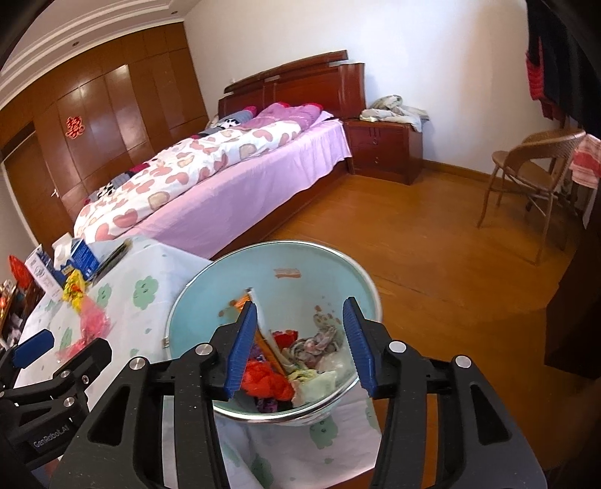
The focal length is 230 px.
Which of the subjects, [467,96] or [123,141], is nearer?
[467,96]

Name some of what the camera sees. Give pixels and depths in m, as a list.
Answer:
- red bag (268, 382): 0.249 m
- basin (338, 269): 0.270 m

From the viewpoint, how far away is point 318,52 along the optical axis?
1614 millimetres

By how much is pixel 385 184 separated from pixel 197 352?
5.864ft

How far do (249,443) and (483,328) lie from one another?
34.92 inches

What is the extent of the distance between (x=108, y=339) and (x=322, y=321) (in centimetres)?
31.8

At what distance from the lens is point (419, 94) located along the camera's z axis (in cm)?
135.4

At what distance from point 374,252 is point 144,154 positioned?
335.8 cm

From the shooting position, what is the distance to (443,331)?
0.700 metres

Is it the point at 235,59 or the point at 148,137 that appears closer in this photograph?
the point at 235,59

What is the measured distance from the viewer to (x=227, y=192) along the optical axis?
1094 millimetres

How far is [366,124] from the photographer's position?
4.892 ft

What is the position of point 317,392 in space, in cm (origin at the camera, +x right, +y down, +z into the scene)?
(2.3, 16.8, 23.1)

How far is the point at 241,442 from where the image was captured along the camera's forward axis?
24.8cm

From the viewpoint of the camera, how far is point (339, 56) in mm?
1433

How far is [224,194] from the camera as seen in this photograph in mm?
1087

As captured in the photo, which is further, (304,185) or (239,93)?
(239,93)

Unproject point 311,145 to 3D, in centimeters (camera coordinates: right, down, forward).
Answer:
(9.2, -67.3, 143.5)
